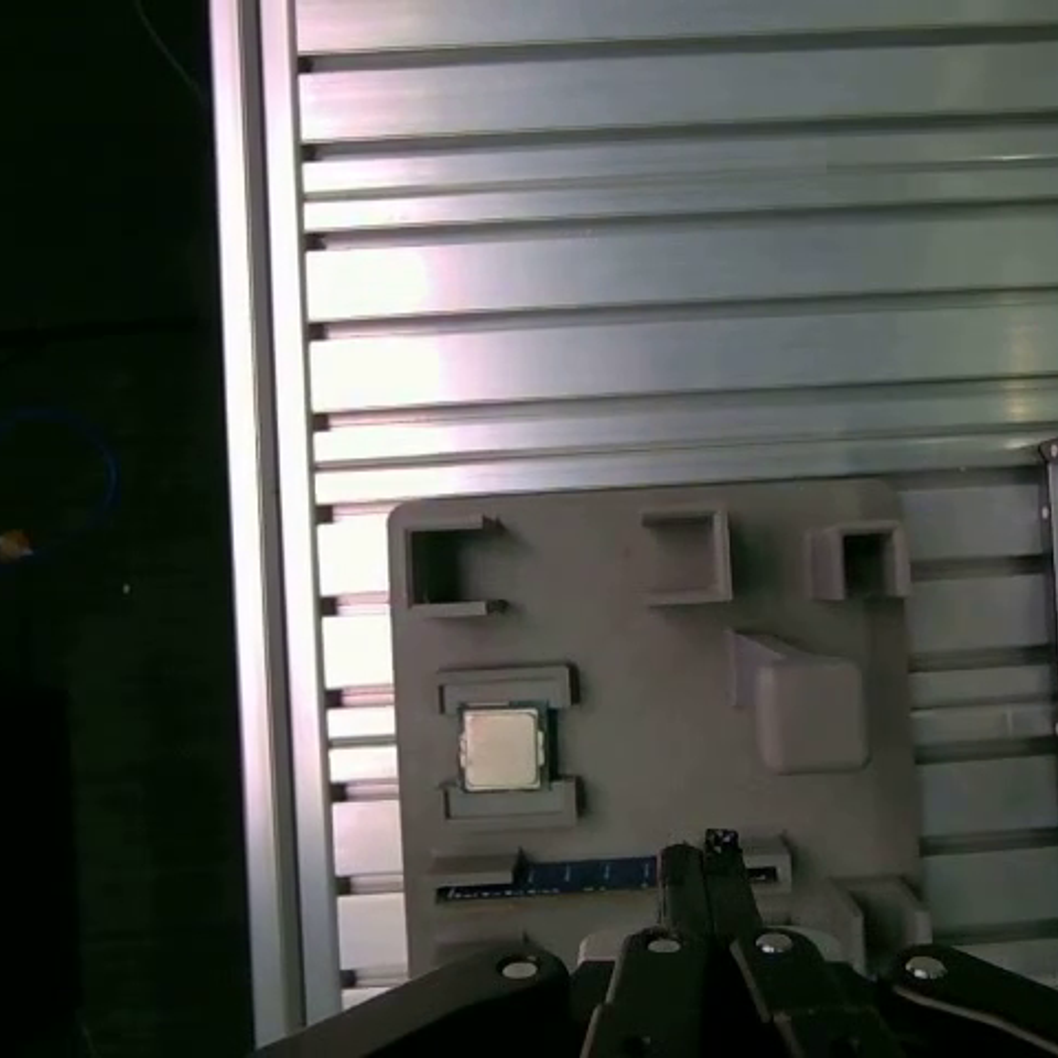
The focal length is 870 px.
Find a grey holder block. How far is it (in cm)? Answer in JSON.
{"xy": [858, 560], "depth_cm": 36.6}
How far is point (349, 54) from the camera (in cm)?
38.8
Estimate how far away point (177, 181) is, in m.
1.232
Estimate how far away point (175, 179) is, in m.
1.232
